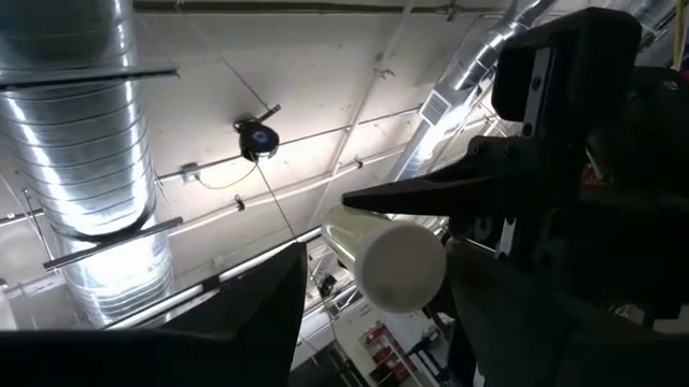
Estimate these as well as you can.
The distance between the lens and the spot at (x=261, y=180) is 2.46 metres.
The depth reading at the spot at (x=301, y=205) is 3.02 metres.
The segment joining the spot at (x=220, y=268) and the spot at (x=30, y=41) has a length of 2.25 metres.
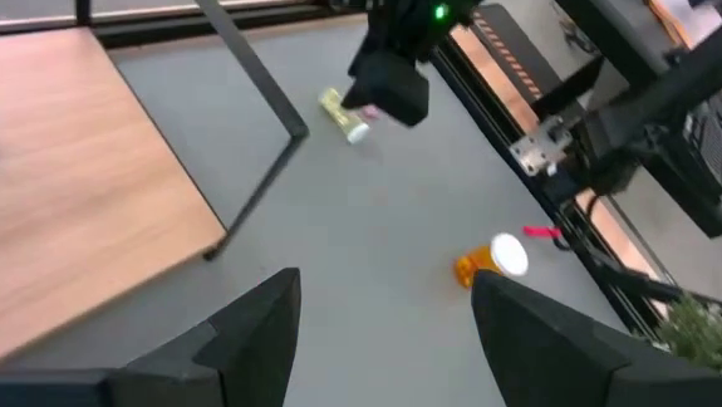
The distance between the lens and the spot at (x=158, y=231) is 0.27 metres.
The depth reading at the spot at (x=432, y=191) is 0.49 metres.
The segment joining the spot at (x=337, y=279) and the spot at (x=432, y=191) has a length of 0.18 metres.
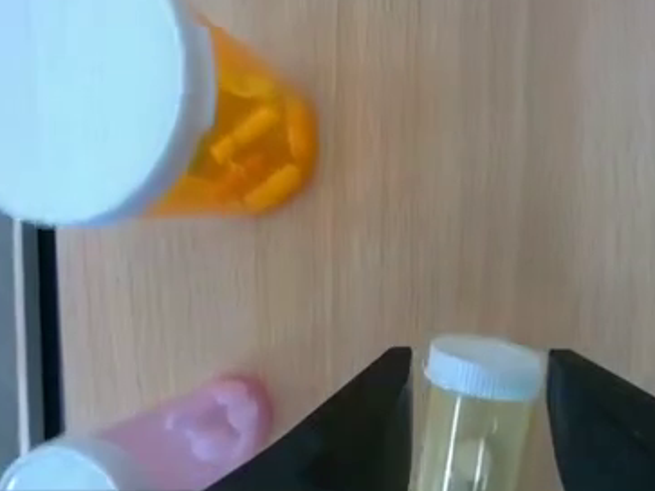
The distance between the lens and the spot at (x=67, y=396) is 0.18 metres.
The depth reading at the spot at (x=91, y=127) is 0.09 metres.
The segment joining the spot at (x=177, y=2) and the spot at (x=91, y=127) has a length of 0.02 metres.
